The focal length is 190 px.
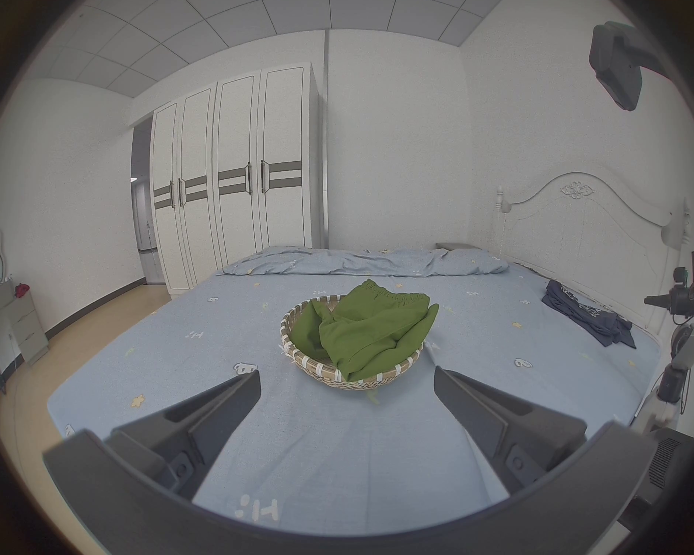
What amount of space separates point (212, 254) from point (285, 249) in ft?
2.650

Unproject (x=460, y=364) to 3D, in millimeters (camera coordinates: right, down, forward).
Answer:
(235, 180, 339)

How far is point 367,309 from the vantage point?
39.4 centimetres

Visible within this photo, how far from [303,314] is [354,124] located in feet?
6.407

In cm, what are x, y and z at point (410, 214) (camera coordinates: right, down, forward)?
(63.7, -63.3, 183.0)

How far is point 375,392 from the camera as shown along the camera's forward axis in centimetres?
29.3

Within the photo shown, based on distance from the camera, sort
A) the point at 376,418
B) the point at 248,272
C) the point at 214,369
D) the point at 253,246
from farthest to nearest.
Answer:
the point at 253,246 → the point at 248,272 → the point at 214,369 → the point at 376,418

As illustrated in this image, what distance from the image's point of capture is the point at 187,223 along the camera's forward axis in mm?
1336

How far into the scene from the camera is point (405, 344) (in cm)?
29.0

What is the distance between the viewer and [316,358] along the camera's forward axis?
337mm

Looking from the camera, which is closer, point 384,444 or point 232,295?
point 384,444

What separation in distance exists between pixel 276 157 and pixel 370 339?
4.738 ft

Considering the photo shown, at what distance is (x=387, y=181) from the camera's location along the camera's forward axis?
1.732 metres

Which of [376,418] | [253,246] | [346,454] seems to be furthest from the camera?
[253,246]

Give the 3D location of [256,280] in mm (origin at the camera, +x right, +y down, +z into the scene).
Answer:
(-427, 12, 850)

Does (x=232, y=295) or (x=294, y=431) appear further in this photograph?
(x=232, y=295)

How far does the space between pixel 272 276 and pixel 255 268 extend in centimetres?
12.3

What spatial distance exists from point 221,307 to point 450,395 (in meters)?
0.702

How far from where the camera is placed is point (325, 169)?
66.14 inches

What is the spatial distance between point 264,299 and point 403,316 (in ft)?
1.687

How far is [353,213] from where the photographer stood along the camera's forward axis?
6.013 ft

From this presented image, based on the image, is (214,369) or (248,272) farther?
(248,272)

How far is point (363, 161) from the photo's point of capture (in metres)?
1.669
